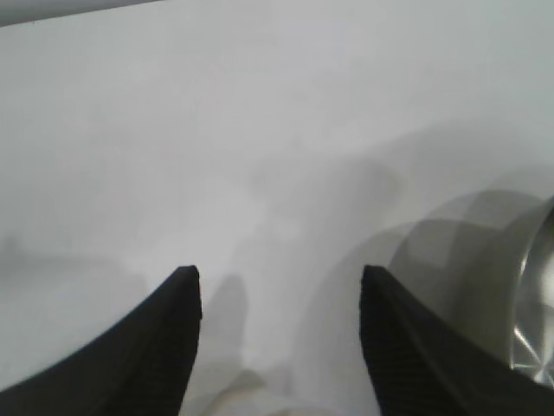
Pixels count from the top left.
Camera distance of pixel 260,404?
226 mm.

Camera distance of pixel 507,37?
369 mm.

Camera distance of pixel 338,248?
265 mm.

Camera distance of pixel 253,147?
266 mm.

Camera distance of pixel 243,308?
237 mm.

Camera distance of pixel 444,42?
344 mm.

